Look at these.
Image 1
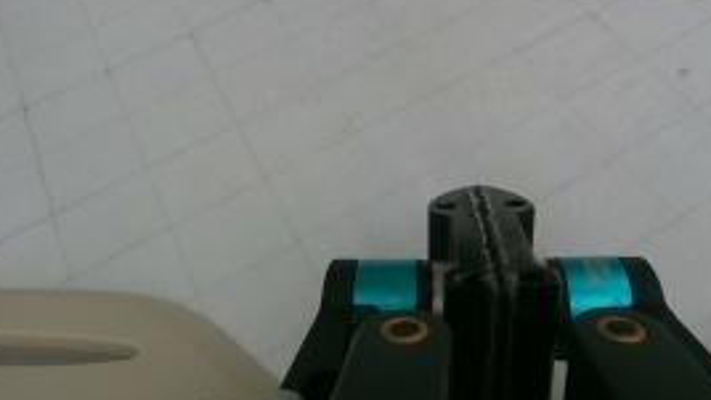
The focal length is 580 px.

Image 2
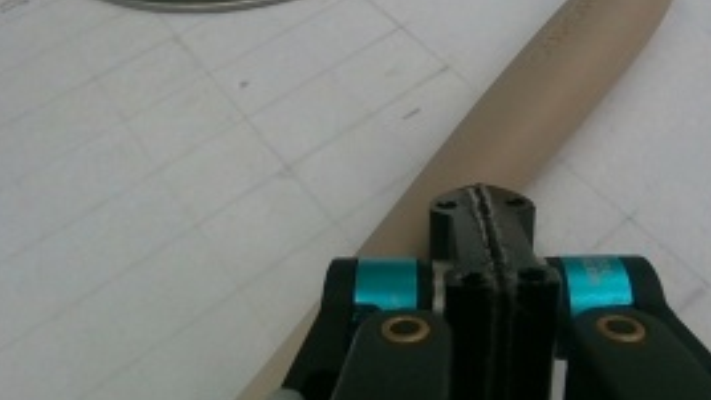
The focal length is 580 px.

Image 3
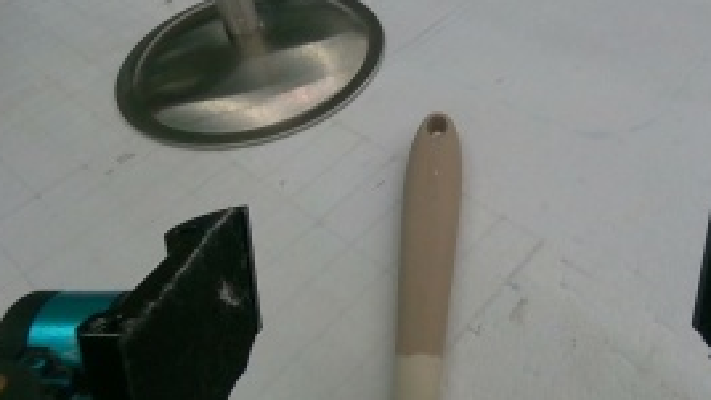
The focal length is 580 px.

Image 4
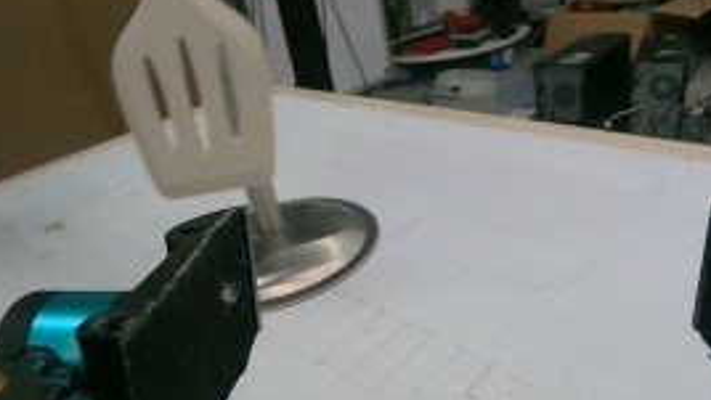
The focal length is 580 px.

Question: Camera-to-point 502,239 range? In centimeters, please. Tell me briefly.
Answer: The range from the camera to point 502,239 is 37.6 centimeters.

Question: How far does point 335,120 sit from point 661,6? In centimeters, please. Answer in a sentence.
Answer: Taking depth into account, point 661,6 and point 335,120 are 237.1 centimeters apart.

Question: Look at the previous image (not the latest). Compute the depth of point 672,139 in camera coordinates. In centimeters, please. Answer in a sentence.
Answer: As far as I can tell, point 672,139 is 24.4 centimeters from the camera.

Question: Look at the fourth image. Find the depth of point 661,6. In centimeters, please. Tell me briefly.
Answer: Looking through the camera, point 661,6 is about 243.5 centimeters away.

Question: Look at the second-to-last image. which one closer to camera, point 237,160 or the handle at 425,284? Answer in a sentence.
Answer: Between point 237,160 and the handle at 425,284, the one closer to the camera is the handle at 425,284.

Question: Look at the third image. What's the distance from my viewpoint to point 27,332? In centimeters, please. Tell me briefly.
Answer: Point 27,332 has a depth from the camera of 7.5 centimeters.

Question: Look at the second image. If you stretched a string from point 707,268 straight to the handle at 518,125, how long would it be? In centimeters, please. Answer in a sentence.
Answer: In the real scene, point 707,268 and the handle at 518,125 are separated by 4.9 centimeters, point to point.

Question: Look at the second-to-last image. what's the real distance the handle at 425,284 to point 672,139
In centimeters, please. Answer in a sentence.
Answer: The distance of the handle at 425,284 from point 672,139 is about 13.6 centimeters.

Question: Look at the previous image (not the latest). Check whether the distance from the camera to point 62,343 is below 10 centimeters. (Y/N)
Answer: Y

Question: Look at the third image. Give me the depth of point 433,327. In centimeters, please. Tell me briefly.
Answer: Measured from the camera, point 433,327 is 19.6 centimeters away.

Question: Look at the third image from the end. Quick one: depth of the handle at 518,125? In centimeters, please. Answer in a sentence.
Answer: The distance between the camera and the handle at 518,125 comes out to 10.3 centimeters.

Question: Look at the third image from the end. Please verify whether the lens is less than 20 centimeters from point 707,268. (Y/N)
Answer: Y

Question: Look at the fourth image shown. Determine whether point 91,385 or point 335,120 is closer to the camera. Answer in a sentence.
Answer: Looking at point 91,385 and point 335,120, what sits nearer the lens is point 91,385.

